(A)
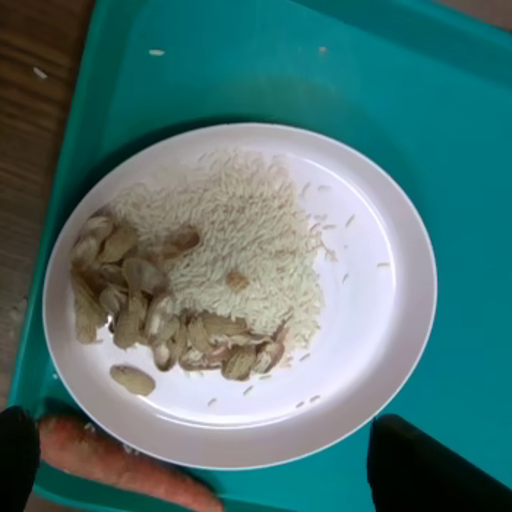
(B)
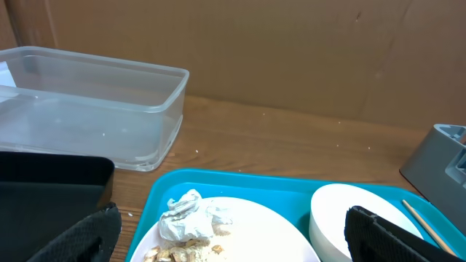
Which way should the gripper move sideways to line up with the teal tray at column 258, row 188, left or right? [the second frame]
Right
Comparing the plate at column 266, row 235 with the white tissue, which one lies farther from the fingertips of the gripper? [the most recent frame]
The plate
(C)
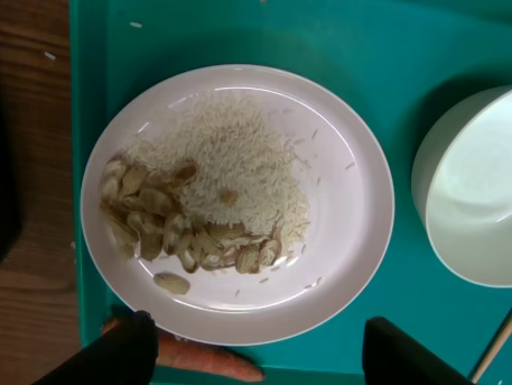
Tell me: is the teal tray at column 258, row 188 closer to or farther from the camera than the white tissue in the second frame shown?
Farther
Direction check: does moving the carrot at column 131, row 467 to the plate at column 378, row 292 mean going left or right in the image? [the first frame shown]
Right
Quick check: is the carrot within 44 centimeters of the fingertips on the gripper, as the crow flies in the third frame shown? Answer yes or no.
Yes
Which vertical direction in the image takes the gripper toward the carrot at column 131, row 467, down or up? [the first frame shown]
Down
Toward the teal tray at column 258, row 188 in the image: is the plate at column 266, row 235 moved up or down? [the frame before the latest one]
Up
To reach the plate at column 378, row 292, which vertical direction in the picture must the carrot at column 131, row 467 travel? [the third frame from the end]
Up
